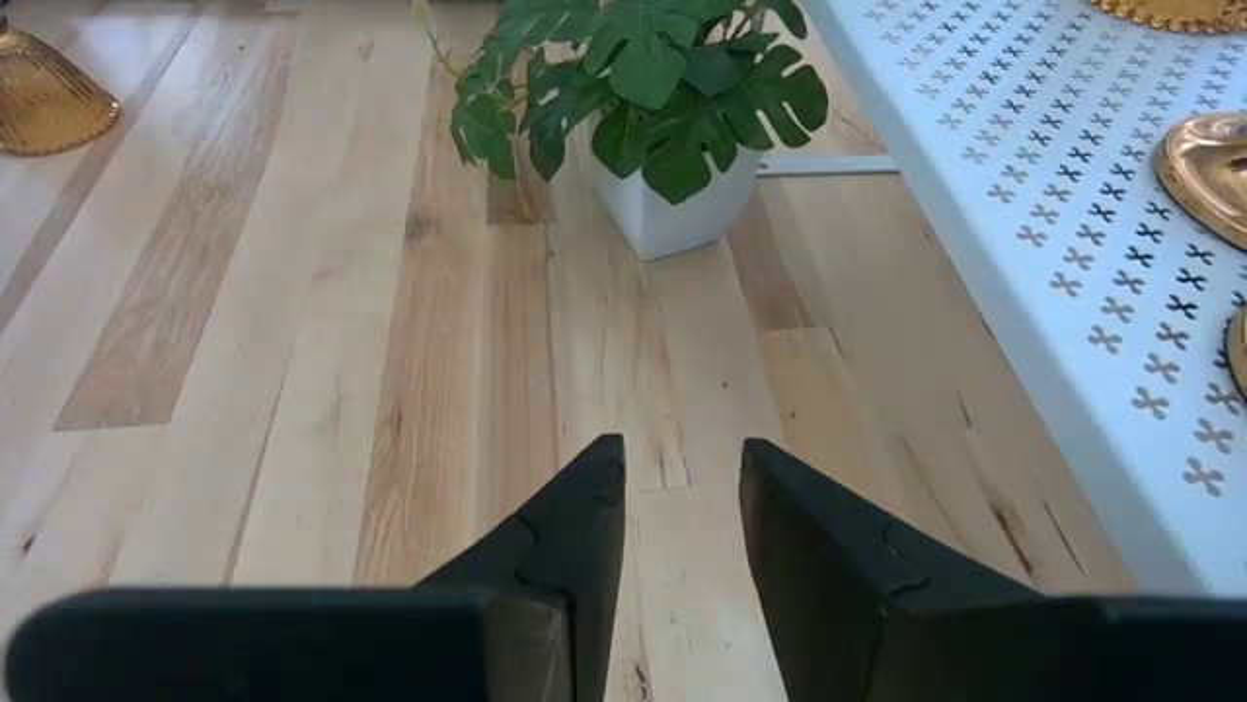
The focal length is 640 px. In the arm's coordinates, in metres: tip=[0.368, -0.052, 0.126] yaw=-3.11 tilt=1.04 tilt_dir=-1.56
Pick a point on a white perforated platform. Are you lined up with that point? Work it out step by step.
White perforated platform: at (1023, 94)
Going straight down, the gripper lands at: (640, 665)
Error right in the image ~ 0.111 m
Error up in the image ~ 0.130 m
Image right, in the arm's axes = (cos(yaw), sin(yaw)) = (cos(-3.11), sin(-3.11)) = (-1.000, -0.032)
Image up, in the arm's axes = (-sin(yaw), cos(yaw)) = (0.032, -1.000)
Move = error right * image right + error up * image up = 0.111 * (-1.000, -0.032) + 0.130 * (0.032, -1.000) = (-0.107, -0.134) m
Goal = tip + move = (0.368, -0.052) + (-0.107, -0.134) = (0.261, -0.186) m
Length of the move = sqrt((-0.107)**2 + (-0.134)**2) = 0.171 m
Lined up (within 0.02 m)? 0.171 >= 0.02, so no
